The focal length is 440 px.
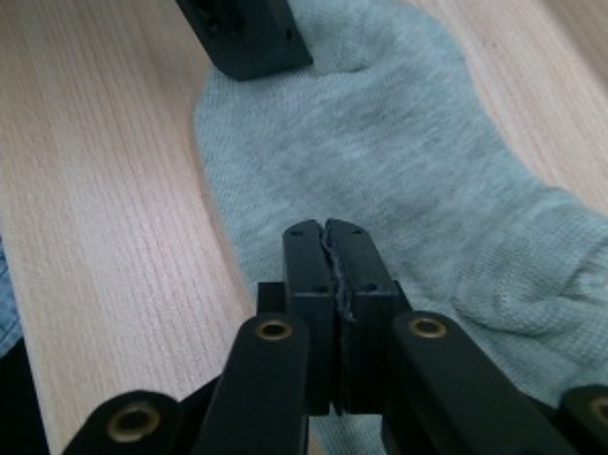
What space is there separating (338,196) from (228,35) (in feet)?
0.16

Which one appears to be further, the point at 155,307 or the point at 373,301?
the point at 155,307

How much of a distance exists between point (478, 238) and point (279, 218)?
5.2 centimetres

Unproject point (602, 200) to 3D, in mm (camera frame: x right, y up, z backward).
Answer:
(79, 7, -119)

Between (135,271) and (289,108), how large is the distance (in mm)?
62

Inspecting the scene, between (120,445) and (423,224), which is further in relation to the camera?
(423,224)

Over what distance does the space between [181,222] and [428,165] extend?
69mm

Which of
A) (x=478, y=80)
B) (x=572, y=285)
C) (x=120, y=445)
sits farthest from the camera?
(x=478, y=80)

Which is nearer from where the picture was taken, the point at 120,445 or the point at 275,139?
the point at 120,445

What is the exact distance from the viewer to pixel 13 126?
0.426 ft

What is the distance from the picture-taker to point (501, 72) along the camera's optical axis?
130 millimetres

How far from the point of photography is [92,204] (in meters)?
0.12

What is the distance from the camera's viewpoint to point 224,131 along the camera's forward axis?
0.418 feet

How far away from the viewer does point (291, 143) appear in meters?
0.12

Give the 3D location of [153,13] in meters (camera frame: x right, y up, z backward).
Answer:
(-0.048, 0.069, -0.139)

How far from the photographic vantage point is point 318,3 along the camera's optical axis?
0.396 feet

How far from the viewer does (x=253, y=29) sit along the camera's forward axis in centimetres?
10.5

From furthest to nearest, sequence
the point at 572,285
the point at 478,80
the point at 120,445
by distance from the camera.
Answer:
the point at 478,80, the point at 572,285, the point at 120,445

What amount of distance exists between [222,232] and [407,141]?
0.186 ft

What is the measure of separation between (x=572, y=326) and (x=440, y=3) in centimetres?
9.9

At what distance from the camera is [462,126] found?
0.12 meters

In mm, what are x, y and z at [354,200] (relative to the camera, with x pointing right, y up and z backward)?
(13, 7, -116)

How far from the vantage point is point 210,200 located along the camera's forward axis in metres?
0.12
